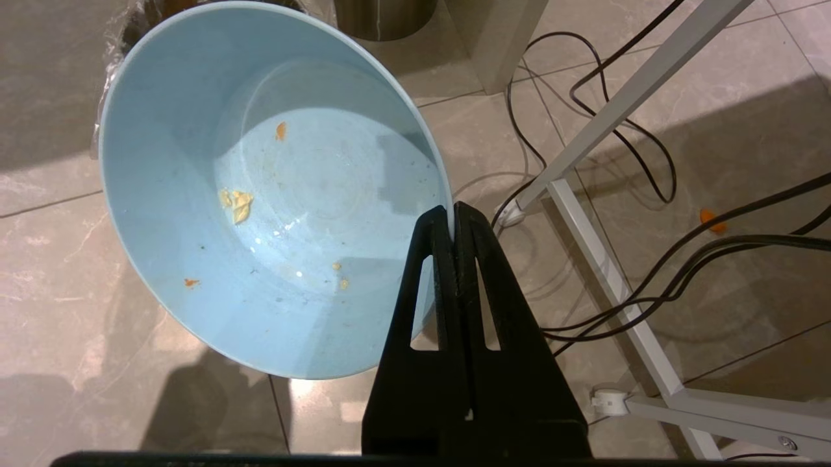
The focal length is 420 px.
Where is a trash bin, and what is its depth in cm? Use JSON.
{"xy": [376, 20], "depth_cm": 76.7}
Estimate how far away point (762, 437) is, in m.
0.40
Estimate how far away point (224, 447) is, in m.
0.60
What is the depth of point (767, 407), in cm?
38.8
